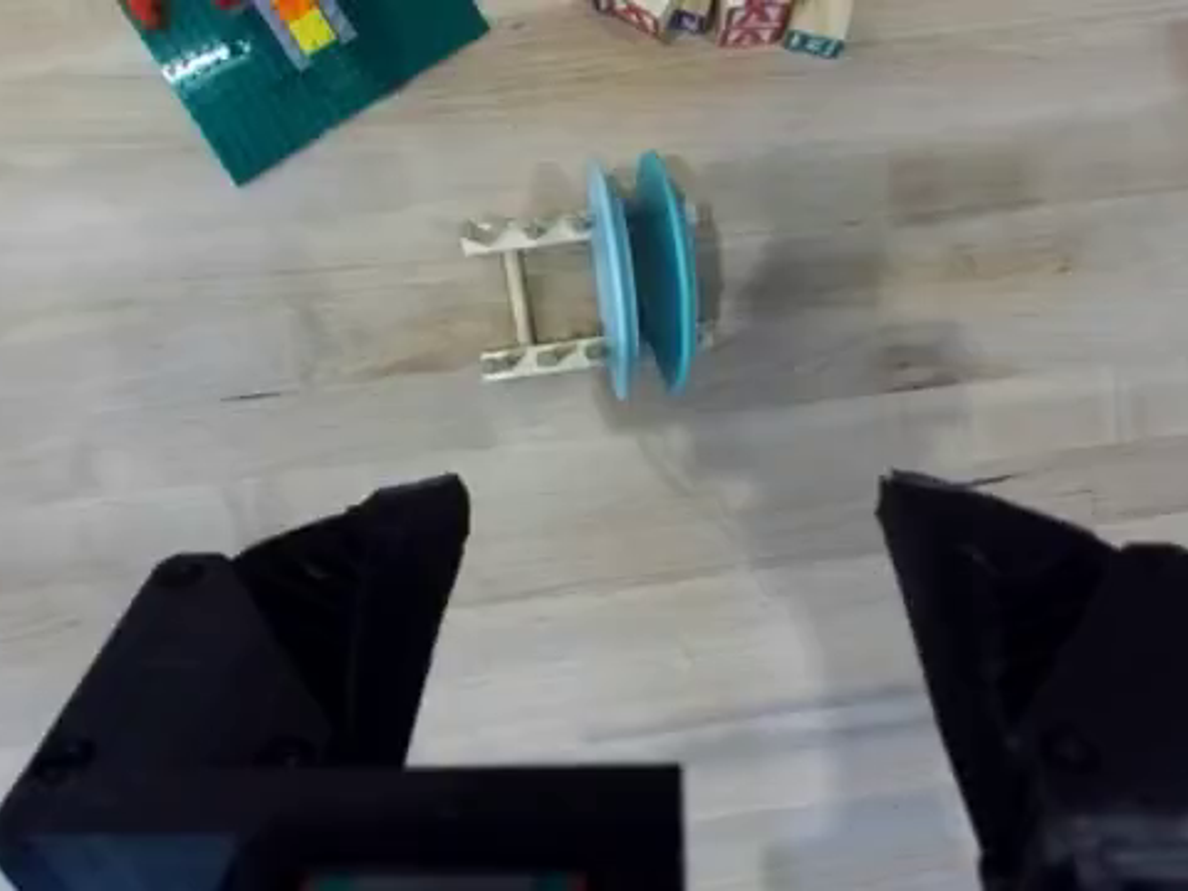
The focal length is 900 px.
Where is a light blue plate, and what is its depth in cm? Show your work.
Location: (610, 223)
Endpoints: (603, 168), (627, 394)
Apparent span = sqrt((627 - 603)^2 + (394 - 168)^2) = 227 px
Real span ≈ 10.1 cm
Distance = focal length * real span / apparent span = 900 * 10.1 / 227 = 40.0 cm
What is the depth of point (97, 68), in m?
0.480
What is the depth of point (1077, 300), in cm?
50.4
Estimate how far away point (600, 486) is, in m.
0.510
